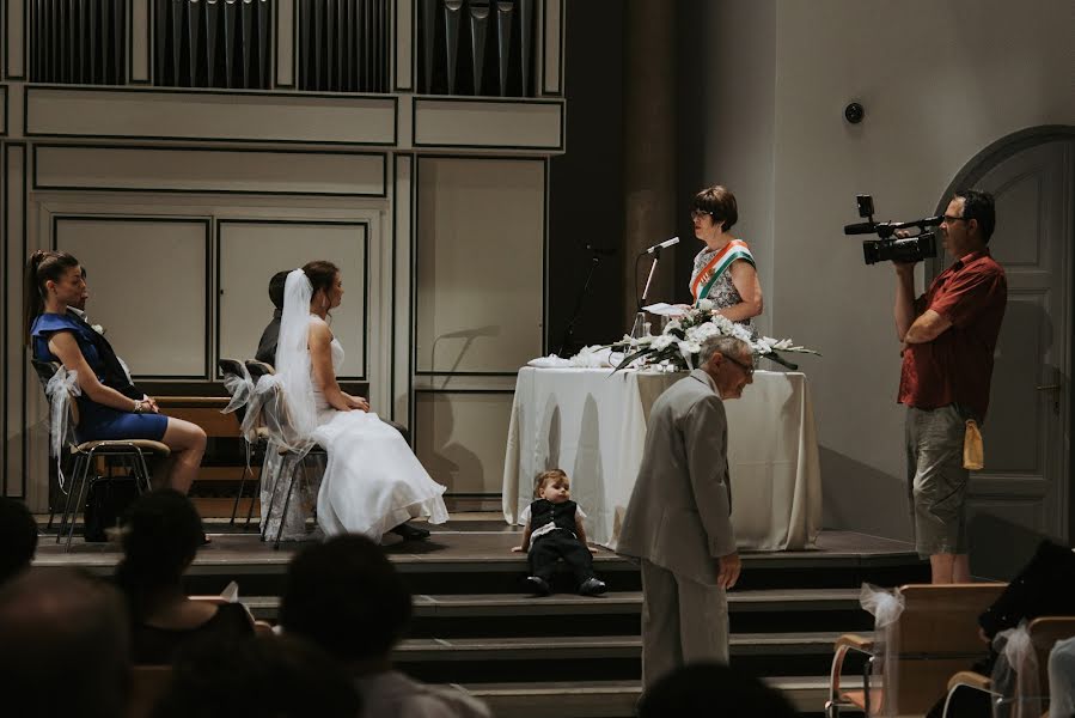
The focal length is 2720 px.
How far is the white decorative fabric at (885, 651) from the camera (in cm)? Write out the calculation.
Endpoints: (882, 588), (882, 717)
Actual size ≈ 38.1 cm
Size in pixels = 717 - 588 = 129 px
Depth = focal length × actual size / size in pixels = 2720 × 38.1 / 129 = 803.3 cm
